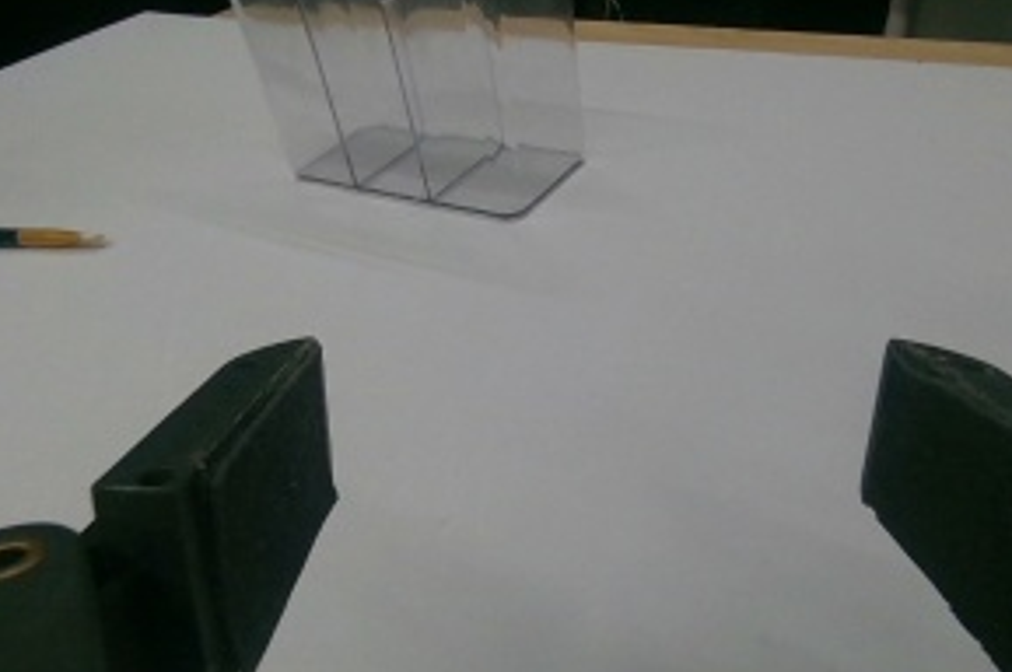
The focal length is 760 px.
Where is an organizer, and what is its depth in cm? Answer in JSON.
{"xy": [411, 43], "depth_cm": 26.4}
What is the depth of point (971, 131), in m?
0.306
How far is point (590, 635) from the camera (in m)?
0.161
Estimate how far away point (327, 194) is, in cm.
33.4
